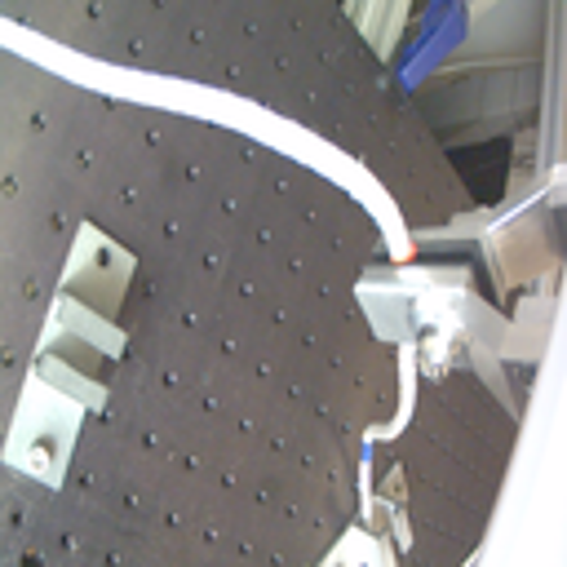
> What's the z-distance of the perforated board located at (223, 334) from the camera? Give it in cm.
24.5 centimeters
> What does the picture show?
A dark surface with a grid of holes holds a pale metal bracket on the left, while a thick white cable runs into a clamp-like fixture on the right.
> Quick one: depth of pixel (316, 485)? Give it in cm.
28.6 centimeters
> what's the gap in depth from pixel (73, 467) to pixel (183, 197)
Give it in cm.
3.3 centimeters
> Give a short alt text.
White cable in a fixture on a perforated surface
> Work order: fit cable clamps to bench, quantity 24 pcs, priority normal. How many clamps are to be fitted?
The work order calls for 24 clamps.
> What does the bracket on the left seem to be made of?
Metal
